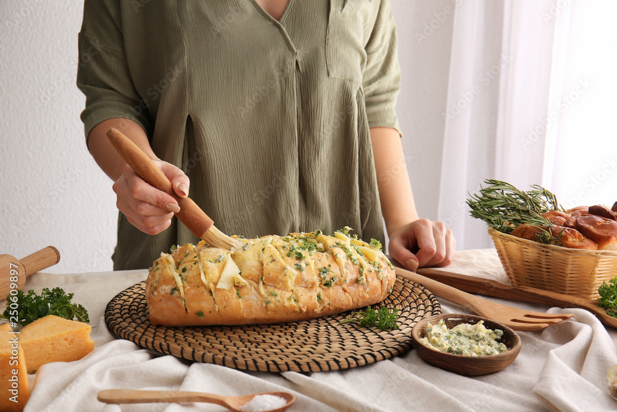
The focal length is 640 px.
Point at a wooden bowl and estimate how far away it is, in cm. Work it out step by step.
Location: (464, 360)
Opposite edges: (411, 339), (517, 354)
Apparent size = √((517 - 411)² + (354 - 339)²) = 107 px
True size ≈ 10.7 cm
Depth = focal length × true size / apparent size = 640 × 10.7 / 107 = 64.0 cm
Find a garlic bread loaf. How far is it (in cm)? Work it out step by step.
Location: (268, 280)
Opposite edges: (145, 293), (392, 269)
Apparent size = √((392 - 145)² + (293 - 269)²) = 248 px
True size ≈ 28.7 cm
Depth = focal length × true size / apparent size = 640 × 28.7 / 248 = 74.1 cm
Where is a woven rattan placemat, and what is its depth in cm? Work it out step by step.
Location: (277, 336)
Opposite edges: (115, 334), (440, 312)
Apparent size = √((440 - 115)² + (334 - 312)²) = 326 px
True size ≈ 35.7 cm
Depth = focal length × true size / apparent size = 640 × 35.7 / 326 = 70.1 cm
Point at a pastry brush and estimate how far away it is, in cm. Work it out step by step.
Location: (165, 185)
Opposite edges: (108, 131), (233, 251)
Apparent size = √((233 - 108)² + (251 - 131)²) = 173 px
True size ≈ 19.8 cm
Depth = focal length × true size / apparent size = 640 × 19.8 / 173 = 73.2 cm
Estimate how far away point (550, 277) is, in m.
0.825
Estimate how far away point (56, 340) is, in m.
0.643
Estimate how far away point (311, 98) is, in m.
1.010
